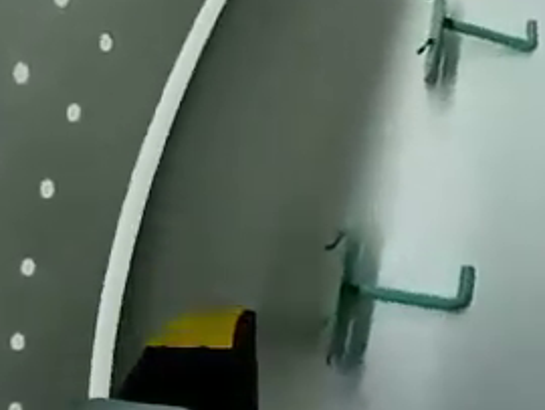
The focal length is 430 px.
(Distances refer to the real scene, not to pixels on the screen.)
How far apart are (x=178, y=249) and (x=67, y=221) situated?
0.147 feet

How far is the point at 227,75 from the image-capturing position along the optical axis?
0.174 metres

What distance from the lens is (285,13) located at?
0.172 meters

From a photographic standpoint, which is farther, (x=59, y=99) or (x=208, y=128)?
(x=208, y=128)

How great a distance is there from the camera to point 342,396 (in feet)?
0.427

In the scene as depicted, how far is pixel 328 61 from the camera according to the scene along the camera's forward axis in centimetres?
15.8

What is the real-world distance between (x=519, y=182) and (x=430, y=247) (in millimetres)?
37

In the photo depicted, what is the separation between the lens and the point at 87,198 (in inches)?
5.73

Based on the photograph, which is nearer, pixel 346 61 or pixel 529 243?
pixel 529 243

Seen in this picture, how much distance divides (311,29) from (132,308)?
0.445ft

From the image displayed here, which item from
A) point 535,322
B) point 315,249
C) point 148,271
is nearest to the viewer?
point 535,322

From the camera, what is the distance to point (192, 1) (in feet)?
0.556

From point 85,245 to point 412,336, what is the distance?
0.381 ft

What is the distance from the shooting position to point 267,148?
6.25 inches

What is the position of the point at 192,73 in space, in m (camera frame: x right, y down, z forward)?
(-0.037, -0.055, 0.182)

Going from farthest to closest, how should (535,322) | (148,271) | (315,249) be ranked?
(148,271) > (315,249) > (535,322)

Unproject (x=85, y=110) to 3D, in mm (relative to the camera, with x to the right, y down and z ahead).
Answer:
(-66, -27, 136)

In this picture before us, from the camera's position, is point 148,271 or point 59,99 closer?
point 59,99

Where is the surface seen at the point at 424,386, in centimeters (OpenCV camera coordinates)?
(4.2, 5.9, 12.1)

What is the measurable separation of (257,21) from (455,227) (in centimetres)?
12.0

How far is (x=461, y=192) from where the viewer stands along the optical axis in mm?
130

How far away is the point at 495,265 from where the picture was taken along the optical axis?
0.121 meters

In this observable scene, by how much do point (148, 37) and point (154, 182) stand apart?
0.186ft
